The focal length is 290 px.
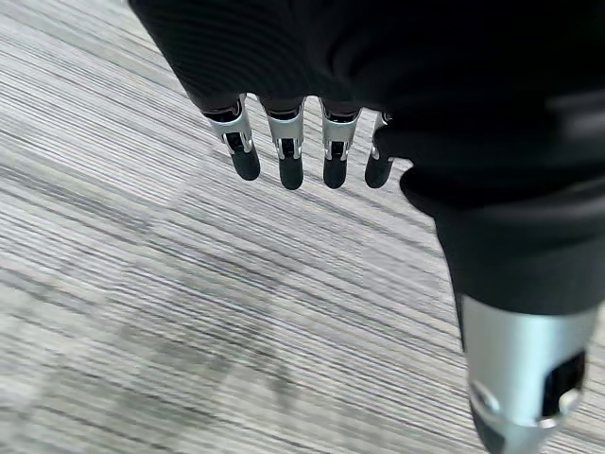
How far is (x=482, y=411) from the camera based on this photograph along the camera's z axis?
0.073m

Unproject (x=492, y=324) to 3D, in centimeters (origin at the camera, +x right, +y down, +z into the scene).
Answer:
(3.9, 1.7, 6.3)

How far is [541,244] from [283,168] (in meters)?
0.164

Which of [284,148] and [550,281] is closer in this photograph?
[550,281]

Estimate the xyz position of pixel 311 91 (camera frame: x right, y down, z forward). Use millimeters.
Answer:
(1, -43, 84)

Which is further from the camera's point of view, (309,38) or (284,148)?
(284,148)

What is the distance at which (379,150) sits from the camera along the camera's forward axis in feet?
0.238

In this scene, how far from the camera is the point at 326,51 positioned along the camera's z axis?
6.1 cm

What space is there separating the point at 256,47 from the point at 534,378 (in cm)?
9.6

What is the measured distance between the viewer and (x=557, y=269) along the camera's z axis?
0.052 metres

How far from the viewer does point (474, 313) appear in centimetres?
6.6

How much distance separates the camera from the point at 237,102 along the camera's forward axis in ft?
0.395

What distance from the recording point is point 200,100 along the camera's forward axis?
103 mm

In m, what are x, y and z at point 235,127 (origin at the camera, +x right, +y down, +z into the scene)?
(-0.034, -0.055, 0.138)

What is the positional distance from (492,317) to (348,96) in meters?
0.061

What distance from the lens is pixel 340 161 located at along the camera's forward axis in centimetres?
18.7

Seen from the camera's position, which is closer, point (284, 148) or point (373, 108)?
point (373, 108)

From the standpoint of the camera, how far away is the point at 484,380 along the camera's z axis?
7.0cm

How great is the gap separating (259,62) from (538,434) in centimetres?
11.1

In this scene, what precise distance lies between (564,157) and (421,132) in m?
0.022
